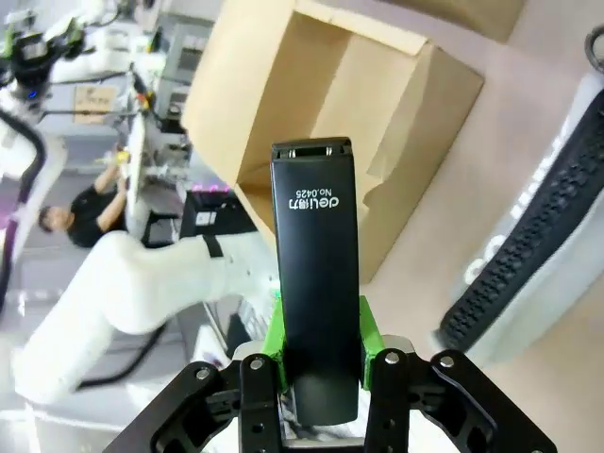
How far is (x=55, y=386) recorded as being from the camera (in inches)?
16.65

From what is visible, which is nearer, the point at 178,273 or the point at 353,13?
the point at 353,13

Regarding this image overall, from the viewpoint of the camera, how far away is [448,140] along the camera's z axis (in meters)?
0.264

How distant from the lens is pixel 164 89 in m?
1.715

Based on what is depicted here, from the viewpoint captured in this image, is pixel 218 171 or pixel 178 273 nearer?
pixel 218 171

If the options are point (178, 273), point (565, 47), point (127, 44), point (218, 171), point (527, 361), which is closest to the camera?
point (565, 47)

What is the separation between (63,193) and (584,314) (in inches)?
197.76

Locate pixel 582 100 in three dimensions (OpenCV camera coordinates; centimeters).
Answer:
(14.7, -7.0, 12.7)

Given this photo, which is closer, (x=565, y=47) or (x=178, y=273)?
(x=565, y=47)

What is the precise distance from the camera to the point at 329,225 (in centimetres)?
11.5

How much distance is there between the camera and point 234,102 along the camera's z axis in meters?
0.400

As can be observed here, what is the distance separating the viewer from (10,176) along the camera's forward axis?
0.437 m

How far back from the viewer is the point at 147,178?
2.310 meters

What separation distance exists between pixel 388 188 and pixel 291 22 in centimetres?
20.7

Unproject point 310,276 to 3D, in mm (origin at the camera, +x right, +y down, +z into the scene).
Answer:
(3, 15, 119)

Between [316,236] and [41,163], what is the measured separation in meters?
0.556

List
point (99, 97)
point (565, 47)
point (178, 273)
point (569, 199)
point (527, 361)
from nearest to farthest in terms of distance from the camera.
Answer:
point (569, 199), point (565, 47), point (527, 361), point (178, 273), point (99, 97)

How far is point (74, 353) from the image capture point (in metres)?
0.440

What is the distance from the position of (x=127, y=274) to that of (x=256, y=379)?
42.5cm

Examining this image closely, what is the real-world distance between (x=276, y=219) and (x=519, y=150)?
0.213 metres

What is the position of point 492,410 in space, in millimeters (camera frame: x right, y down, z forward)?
(54, 50, 78)

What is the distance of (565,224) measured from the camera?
0.127 meters

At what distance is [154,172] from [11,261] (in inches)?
67.47
